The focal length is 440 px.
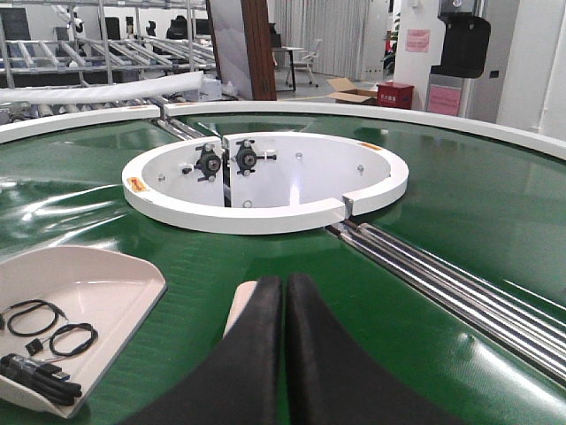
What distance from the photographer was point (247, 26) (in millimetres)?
2045

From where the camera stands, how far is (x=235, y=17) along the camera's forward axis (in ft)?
6.905

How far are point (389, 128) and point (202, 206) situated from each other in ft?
3.143

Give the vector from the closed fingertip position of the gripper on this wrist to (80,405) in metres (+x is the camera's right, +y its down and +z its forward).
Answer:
(-0.179, 0.153, 0.273)

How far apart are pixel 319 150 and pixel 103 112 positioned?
765 millimetres

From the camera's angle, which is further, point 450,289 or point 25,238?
point 25,238

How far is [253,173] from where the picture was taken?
4.141 feet

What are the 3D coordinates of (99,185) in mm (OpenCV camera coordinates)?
(-395, -30, 952)

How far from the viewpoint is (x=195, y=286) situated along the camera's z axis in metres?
0.601

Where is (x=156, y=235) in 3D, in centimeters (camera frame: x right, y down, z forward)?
(-20.9, 6.1, 73.5)

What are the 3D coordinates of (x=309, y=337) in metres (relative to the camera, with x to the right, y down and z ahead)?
(0.005, 0.027, 0.087)

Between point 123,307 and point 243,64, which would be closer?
point 123,307

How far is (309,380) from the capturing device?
7.4 cm

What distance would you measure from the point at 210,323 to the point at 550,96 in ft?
11.538

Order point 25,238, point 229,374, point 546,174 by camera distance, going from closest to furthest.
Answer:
point 229,374, point 25,238, point 546,174

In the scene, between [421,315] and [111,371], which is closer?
[111,371]

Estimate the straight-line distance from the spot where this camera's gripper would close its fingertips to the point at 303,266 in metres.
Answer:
0.540

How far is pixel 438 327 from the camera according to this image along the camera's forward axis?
517 mm

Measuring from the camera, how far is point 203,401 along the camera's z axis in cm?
6.8

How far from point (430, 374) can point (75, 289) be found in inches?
17.77

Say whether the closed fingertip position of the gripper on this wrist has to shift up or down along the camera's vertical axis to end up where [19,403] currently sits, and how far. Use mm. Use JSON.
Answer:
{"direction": "down", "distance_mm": 144}

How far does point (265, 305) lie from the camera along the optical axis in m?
0.101

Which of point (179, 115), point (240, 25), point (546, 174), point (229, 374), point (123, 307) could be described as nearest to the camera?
point (229, 374)

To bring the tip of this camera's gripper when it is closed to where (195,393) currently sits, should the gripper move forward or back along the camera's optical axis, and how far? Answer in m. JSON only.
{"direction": "back", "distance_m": 0.050}

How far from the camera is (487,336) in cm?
49.9

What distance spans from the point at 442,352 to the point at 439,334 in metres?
0.032

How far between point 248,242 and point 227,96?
1704mm
